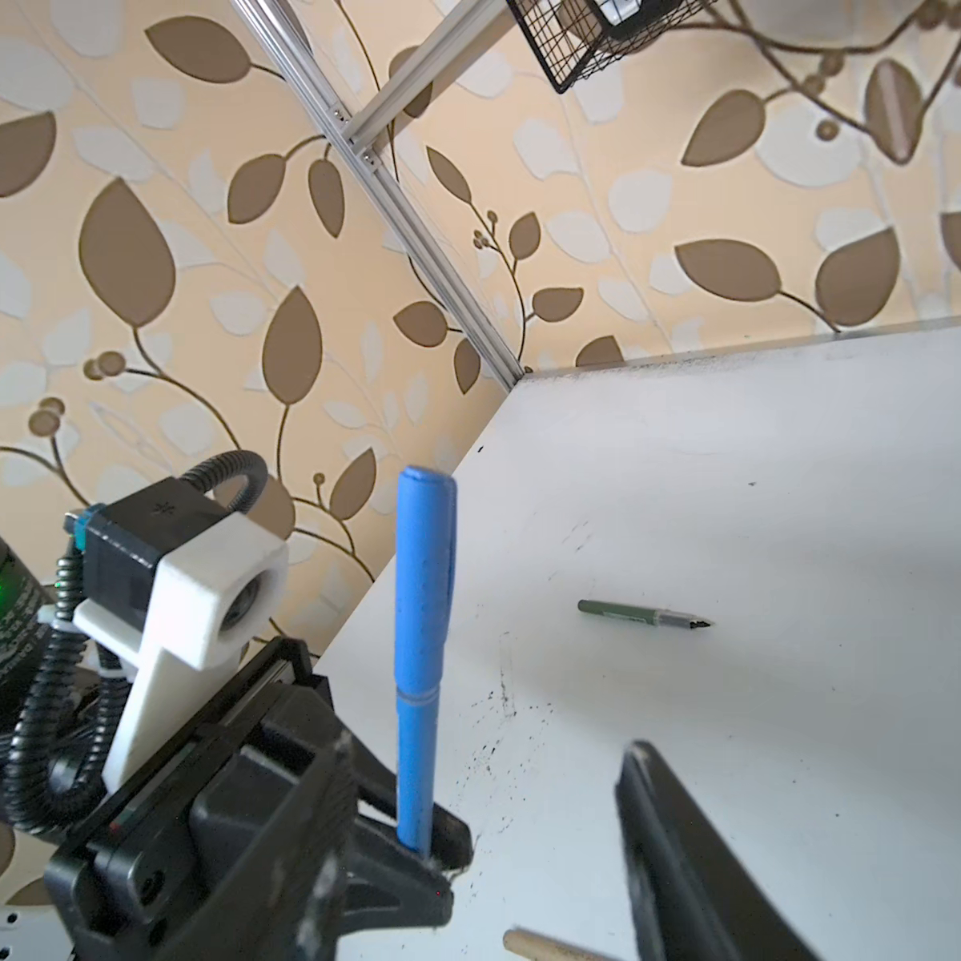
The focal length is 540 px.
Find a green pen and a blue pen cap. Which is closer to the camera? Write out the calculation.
Green pen: at (651, 615), depth ≈ 44.2 cm
Blue pen cap: at (427, 492), depth ≈ 11.2 cm
Comparison: 11.2 < 44.2
Closer: blue pen cap
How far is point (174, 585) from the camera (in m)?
0.139
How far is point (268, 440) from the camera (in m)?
0.739
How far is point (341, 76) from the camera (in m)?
0.718
